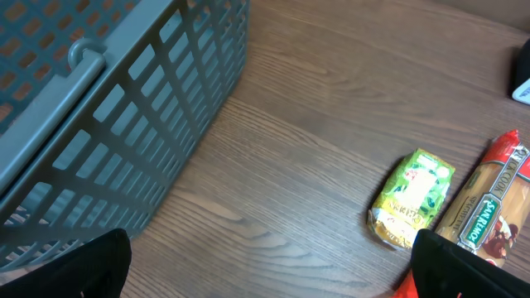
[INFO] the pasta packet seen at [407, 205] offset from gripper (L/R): Right by 18 cm.
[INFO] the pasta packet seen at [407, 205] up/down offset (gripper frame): Down by 14 cm.
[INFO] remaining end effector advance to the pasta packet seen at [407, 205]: 21 cm.
